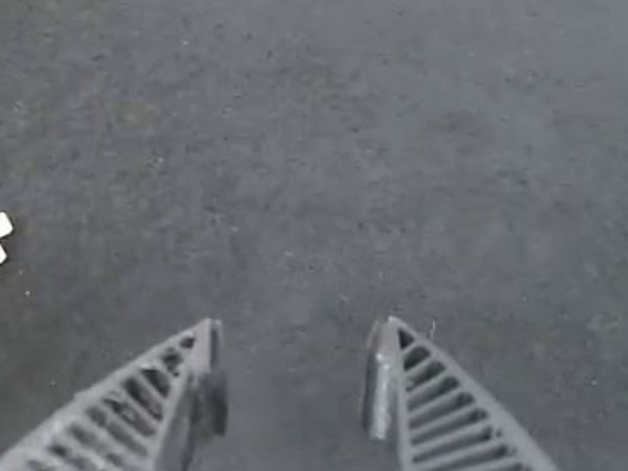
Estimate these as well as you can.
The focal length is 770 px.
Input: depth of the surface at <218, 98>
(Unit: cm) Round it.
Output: 23 cm
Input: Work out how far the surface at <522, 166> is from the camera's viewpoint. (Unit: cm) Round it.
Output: 22 cm
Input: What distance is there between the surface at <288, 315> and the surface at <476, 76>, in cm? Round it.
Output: 9 cm
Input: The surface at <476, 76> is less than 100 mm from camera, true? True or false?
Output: False
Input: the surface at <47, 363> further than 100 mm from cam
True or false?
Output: True
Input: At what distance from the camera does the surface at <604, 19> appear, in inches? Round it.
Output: 10 in
